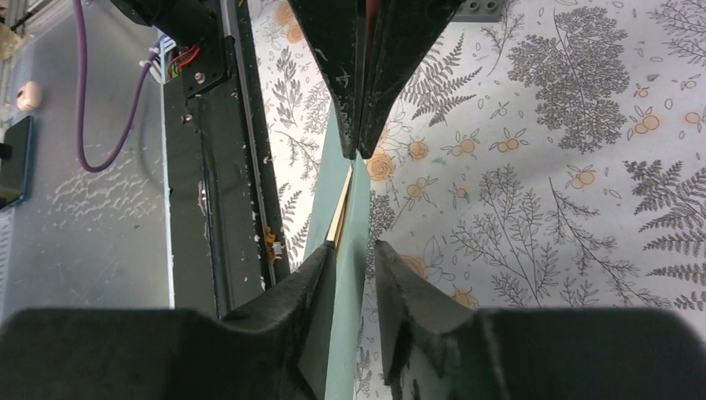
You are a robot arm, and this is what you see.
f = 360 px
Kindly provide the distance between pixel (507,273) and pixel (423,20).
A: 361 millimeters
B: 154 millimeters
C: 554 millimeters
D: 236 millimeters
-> D
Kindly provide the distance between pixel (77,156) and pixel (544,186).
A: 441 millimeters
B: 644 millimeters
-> B
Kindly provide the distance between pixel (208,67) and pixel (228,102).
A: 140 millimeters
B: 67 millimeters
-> B
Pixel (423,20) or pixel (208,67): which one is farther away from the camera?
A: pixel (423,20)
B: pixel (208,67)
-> B
